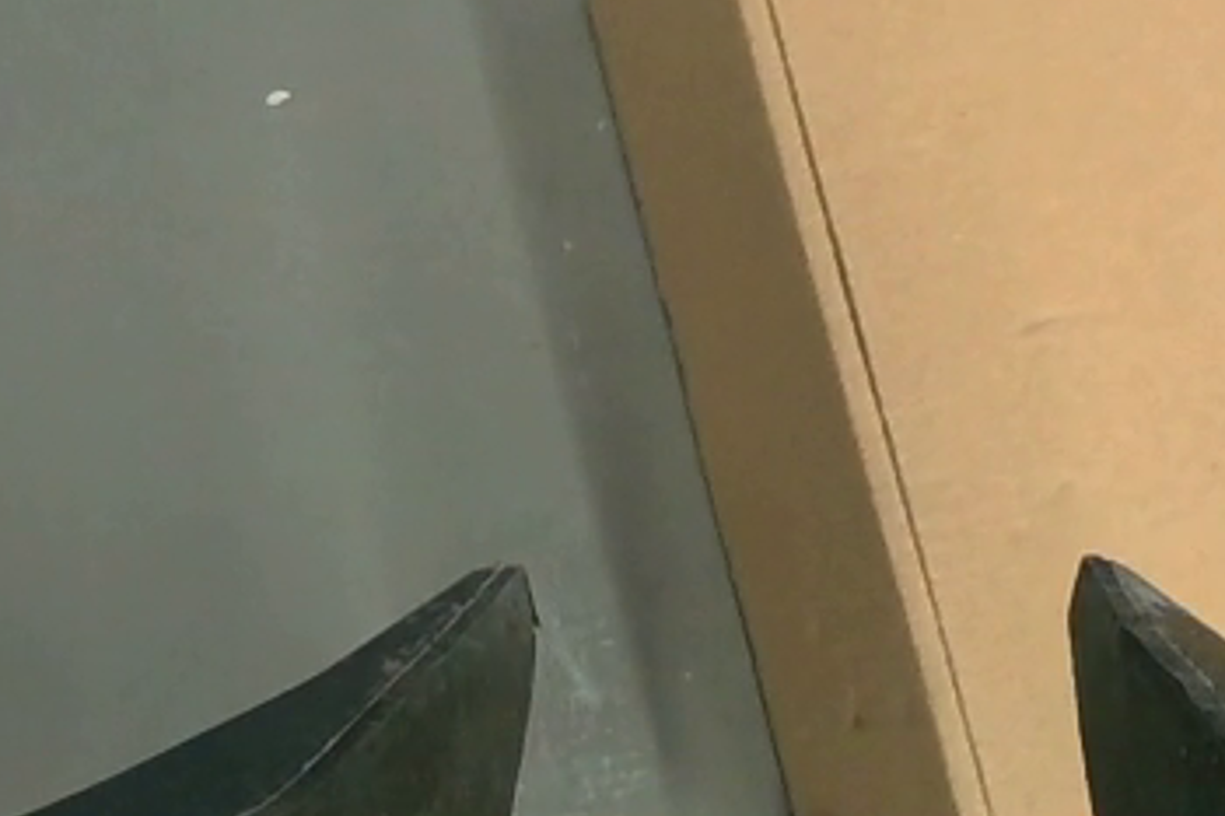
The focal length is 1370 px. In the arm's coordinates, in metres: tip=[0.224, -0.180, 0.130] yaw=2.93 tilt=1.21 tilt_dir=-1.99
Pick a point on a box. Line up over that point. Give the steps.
Box: at (1195, 211)
Spot straight below the gripper: (500, 688)
Error right in the picture ~ 0.114 m
Error up in the picture ~ 0.092 m
Picture right, in the arm's axes = (cos(yaw), sin(yaw)) = (cos(2.93), sin(2.93)) = (-0.978, 0.210)
Picture up, in the arm's axes = (-sin(yaw), cos(yaw)) = (-0.210, -0.978)
Move = error right * picture right + error up * picture up = 0.114 * (-0.978, 0.210) + 0.092 * (-0.210, -0.978) = (-0.131, -0.066) m
Goal = tip + move = (0.224, -0.180) + (-0.131, -0.066) = (0.093, -0.246) m
Length of the move = sqrt((-0.131)**2 + (-0.066)**2) = 0.147 m
Lined up before moving (within 0.02 m)? 0.147 >= 0.02, so no
